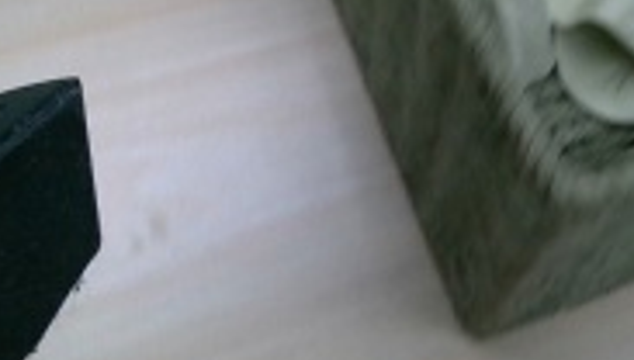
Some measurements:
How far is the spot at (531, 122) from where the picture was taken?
Relative to the camera, the spot at (531, 122) sits at a depth of 5.6 inches.
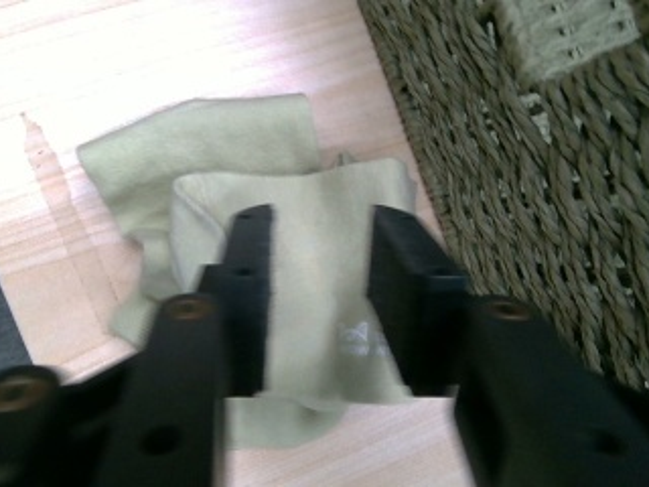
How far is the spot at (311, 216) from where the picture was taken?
Relative to the camera, the spot at (311, 216) sits at a depth of 6.0 inches.
